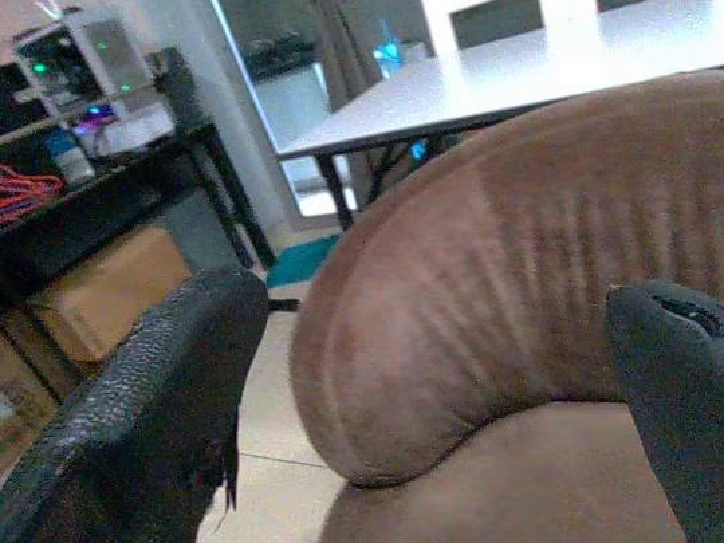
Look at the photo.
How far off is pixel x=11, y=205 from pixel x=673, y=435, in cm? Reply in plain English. In the real scene, pixel x=673, y=435 and pixel x=11, y=205 are separated by 164.3 cm, point to point.
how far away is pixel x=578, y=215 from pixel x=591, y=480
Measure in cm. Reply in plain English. The vector from pixel x=591, y=480 to pixel x=578, y=215 has a length of 30.8 cm.
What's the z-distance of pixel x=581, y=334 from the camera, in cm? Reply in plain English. Pixel x=581, y=334 appears at a camera distance of 67.7 cm.
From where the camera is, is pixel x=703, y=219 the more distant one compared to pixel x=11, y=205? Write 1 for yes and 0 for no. 0
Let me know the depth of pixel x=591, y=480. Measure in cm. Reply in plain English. The scene depth at pixel x=591, y=480 is 60.4 cm.
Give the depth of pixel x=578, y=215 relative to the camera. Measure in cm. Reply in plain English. From where the picture was taken, pixel x=578, y=215 is about 65.0 cm away.
